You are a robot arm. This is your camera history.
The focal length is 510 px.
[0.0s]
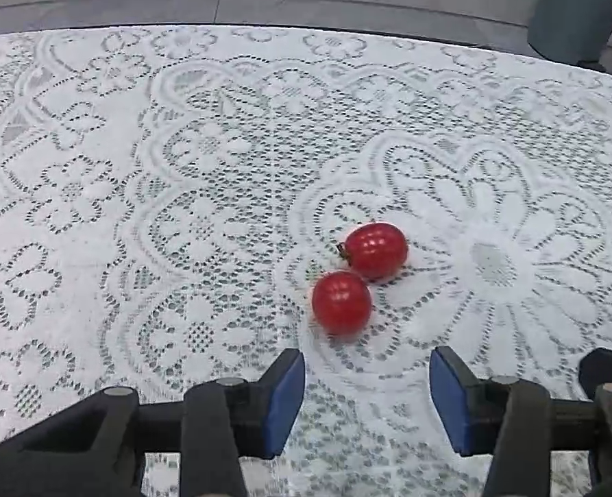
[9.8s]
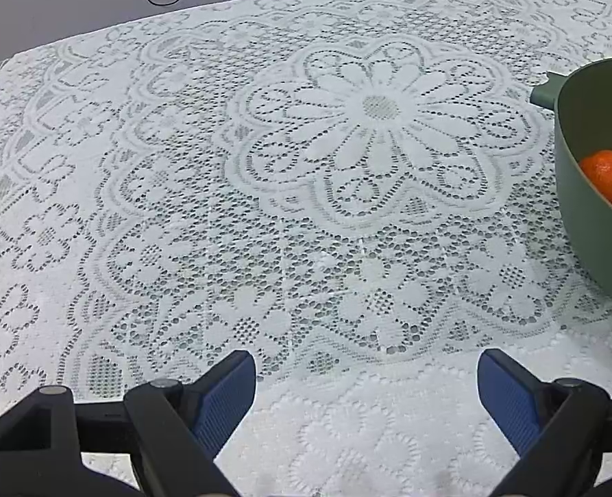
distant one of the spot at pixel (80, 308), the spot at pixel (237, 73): the spot at pixel (237, 73)
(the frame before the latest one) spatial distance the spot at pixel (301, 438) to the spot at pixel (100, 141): 25 centimetres
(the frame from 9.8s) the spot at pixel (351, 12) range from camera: 52 centimetres
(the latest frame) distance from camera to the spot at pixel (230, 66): 47 centimetres
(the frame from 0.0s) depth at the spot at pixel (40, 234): 29 centimetres
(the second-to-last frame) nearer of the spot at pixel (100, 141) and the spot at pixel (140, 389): the spot at pixel (140, 389)
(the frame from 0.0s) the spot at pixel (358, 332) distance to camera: 27 centimetres
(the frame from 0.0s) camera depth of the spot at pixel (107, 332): 25 centimetres
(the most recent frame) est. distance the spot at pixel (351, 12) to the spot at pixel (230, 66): 16 centimetres
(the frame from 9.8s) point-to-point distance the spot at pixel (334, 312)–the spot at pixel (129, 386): 12 centimetres
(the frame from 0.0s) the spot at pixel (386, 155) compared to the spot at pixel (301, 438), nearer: the spot at pixel (301, 438)
